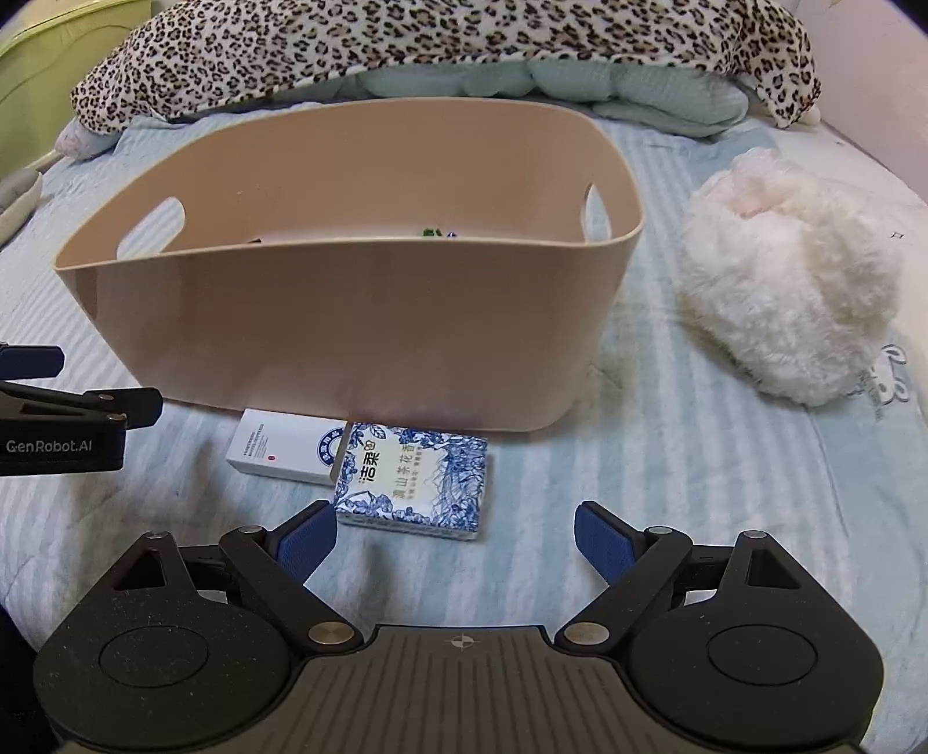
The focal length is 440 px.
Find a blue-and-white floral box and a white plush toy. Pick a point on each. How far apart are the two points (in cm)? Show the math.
Blue-and-white floral box: at (412, 479), depth ≈ 17.7 cm
White plush toy: at (794, 290), depth ≈ 18.7 cm
Gap in the image plane ≈ 23.1 cm
Depth gap = 18.7 − 17.7 = 1.0 cm
Straight-line distance = √(gap in the image plane² + depth gap²) = √(23.1² + 1.0²) = 23.1 cm
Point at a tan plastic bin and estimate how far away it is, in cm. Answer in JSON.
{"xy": [359, 324], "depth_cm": 14.5}
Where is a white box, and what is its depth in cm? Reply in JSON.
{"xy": [284, 446], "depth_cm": 18.9}
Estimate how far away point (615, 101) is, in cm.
56.9
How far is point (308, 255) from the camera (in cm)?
12.0
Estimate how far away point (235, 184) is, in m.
0.277
